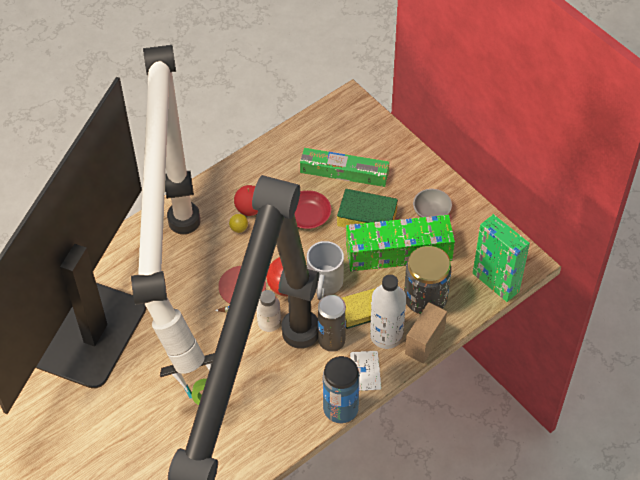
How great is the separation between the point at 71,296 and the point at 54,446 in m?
0.29

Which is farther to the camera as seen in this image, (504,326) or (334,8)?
(334,8)

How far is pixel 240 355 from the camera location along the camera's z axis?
202.9cm

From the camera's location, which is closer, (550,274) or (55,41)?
(550,274)

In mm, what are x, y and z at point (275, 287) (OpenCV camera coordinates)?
(-89, 95, 2585)

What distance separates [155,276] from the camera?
2253mm

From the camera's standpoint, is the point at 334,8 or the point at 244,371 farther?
the point at 334,8

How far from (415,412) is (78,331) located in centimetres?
122.3

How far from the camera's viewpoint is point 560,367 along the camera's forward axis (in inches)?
126.55

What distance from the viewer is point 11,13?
14.374ft

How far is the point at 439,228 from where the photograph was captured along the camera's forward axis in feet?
8.65

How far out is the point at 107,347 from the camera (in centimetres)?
255.3

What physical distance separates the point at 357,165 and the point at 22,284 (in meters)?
0.85

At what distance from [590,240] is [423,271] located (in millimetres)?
476

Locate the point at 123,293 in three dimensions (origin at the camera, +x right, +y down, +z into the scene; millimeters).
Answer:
(-398, 108, 2625)

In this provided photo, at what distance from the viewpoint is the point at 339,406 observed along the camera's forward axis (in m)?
2.40

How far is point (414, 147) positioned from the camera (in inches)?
112.21
